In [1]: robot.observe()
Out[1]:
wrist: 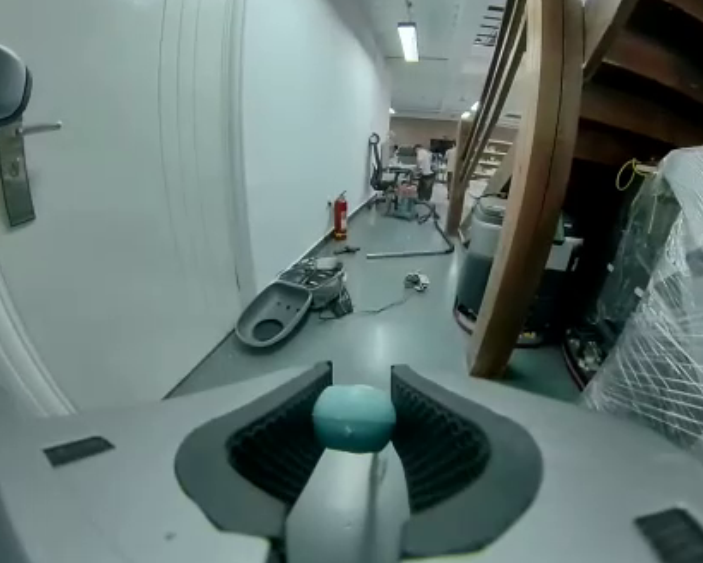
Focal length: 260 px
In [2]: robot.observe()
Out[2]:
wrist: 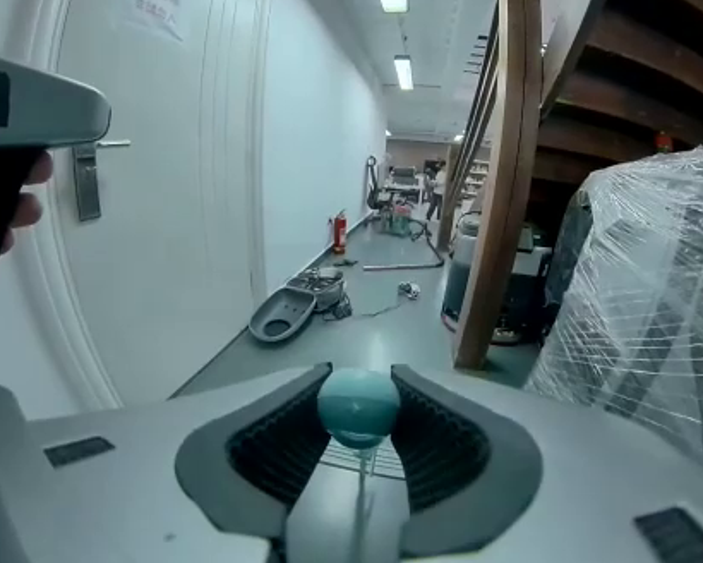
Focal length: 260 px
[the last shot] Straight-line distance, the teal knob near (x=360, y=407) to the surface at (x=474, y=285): 1.39 m.
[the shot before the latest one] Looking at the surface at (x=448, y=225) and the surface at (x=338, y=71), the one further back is the surface at (x=448, y=225).
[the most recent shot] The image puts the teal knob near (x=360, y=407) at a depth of 0.10 m.
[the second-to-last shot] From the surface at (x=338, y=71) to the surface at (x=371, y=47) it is 1.68 m.
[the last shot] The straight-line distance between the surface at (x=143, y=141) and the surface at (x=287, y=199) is 1.35 m.
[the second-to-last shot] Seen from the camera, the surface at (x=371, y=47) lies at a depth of 3.06 m.
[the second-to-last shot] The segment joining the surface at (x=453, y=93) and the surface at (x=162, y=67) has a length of 5.26 m.
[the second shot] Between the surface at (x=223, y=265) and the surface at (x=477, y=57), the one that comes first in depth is the surface at (x=223, y=265).
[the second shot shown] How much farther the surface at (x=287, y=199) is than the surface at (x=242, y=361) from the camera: 0.56 m.
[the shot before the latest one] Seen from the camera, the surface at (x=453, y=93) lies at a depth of 4.05 m.
